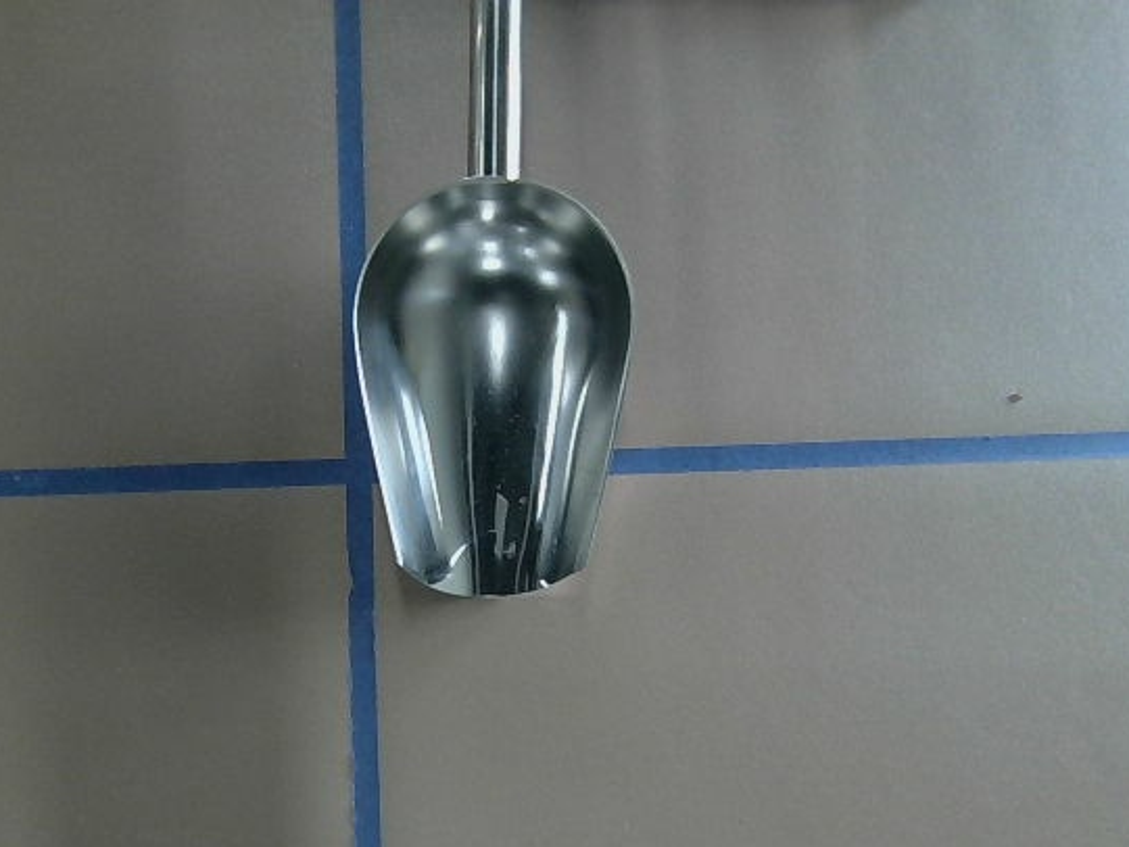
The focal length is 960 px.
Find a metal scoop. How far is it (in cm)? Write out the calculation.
Pixel: (495, 301)
Edge pixels: (357, 298), (629, 298)
Size in pixels = 629 − 357 = 272 px
Real size ≈ 9.4 cm
Distance = focal length × real size / size in pixels = 960 × 9.4 / 272 = 33.2 cm
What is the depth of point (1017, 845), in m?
0.372
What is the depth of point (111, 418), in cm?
36.6
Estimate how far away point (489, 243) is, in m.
0.331
